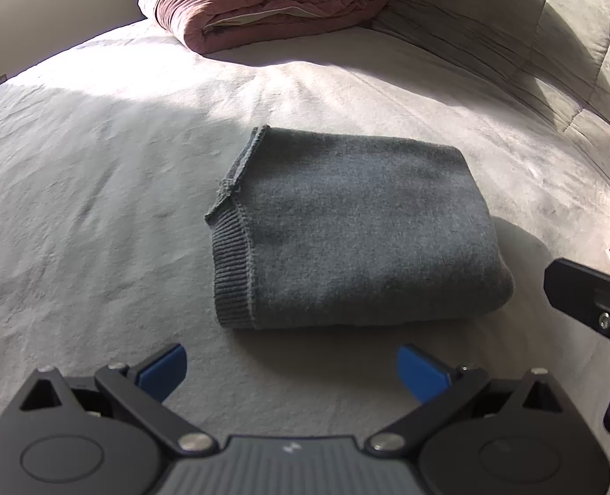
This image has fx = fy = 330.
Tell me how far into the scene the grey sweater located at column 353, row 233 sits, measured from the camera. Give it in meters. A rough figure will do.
0.19 meters

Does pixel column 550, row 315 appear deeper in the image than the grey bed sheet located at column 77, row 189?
No

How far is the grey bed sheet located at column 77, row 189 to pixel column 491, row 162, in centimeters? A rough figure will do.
47 centimeters

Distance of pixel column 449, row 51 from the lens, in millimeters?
536 millimeters

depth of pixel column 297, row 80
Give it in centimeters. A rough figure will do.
44 centimeters

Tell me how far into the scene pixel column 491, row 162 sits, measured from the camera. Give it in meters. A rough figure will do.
0.33 meters

